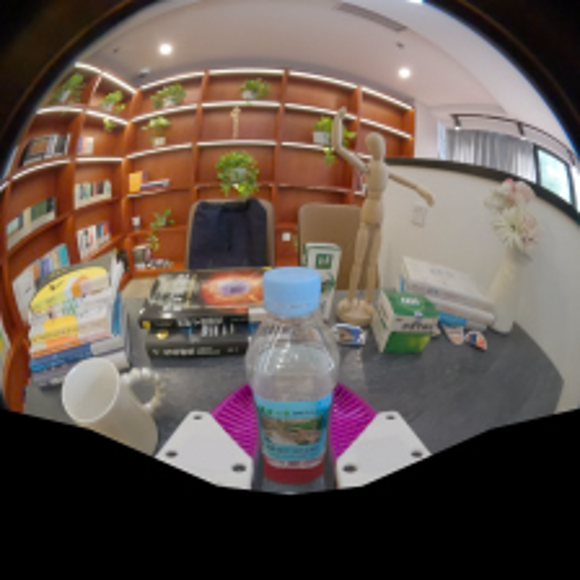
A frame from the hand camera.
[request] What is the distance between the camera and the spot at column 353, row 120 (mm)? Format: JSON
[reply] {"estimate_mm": 1800}
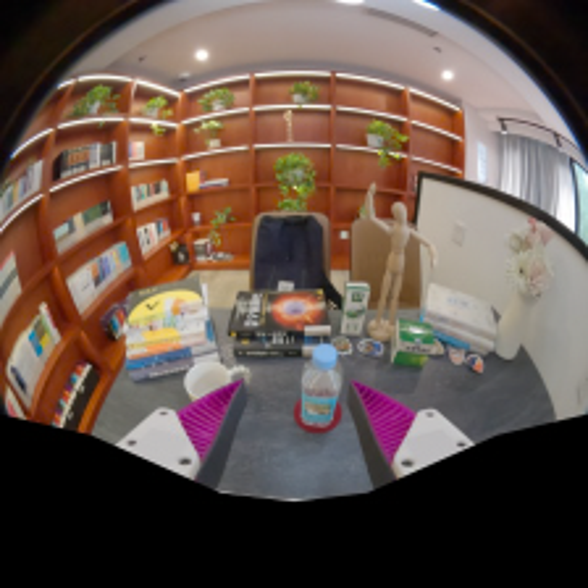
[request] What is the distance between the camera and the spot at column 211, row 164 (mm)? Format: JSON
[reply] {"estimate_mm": 2094}
